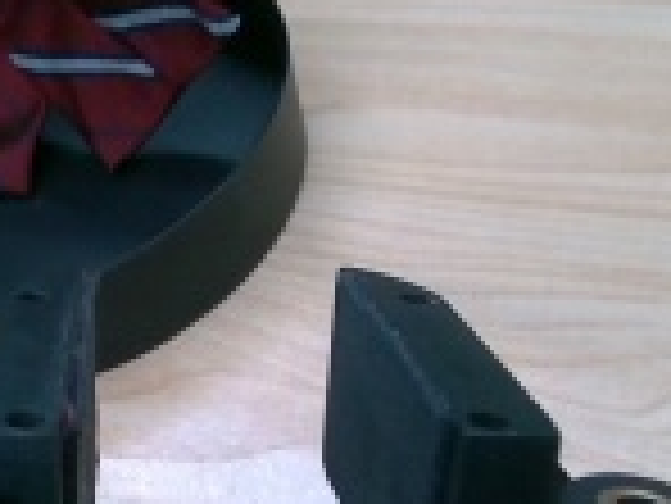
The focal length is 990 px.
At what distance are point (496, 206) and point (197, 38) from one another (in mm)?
84

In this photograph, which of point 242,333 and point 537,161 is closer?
point 242,333

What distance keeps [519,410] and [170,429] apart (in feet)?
0.476

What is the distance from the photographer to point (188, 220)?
213mm

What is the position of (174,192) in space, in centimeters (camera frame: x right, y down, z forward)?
(-4.4, -1.6, 26.3)

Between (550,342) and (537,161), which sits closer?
(550,342)

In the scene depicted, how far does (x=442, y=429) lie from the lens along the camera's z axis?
0.255 feet

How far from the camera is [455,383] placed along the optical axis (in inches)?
3.26

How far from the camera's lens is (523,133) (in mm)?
266

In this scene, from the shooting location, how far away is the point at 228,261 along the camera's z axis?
0.758ft

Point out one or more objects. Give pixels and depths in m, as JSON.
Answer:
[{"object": "tray", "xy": [174, 261], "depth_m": 0.216}]

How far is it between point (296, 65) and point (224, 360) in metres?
0.110

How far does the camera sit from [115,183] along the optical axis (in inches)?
10.60

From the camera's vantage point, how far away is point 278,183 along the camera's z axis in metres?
0.242

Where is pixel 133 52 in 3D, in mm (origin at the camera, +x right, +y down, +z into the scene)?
(-53, -52, 255)

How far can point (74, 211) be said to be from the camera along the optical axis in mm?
264

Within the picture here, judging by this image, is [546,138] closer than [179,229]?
No

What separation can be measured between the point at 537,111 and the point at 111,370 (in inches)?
5.04
